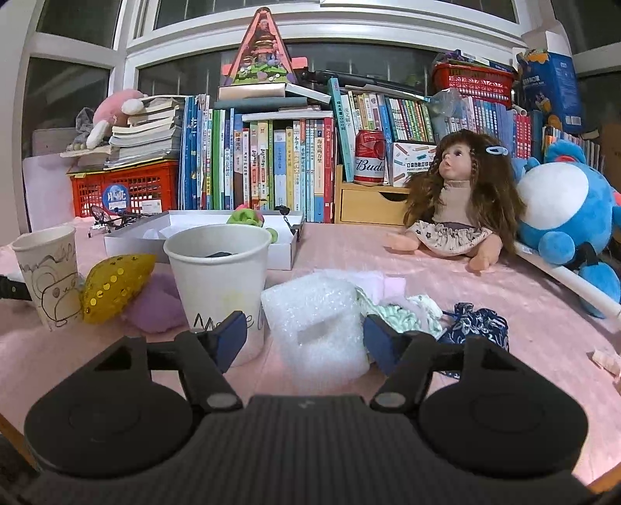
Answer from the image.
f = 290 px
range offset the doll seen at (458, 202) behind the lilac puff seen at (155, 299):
20.2 cm
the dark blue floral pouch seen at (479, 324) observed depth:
19.5 cm
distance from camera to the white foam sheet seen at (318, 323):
15.1 cm
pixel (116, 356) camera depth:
6.8 cm
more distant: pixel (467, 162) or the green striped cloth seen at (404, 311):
pixel (467, 162)
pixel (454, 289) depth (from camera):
31.7 cm
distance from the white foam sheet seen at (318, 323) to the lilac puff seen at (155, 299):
15.6 cm
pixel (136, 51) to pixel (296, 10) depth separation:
9.8 cm
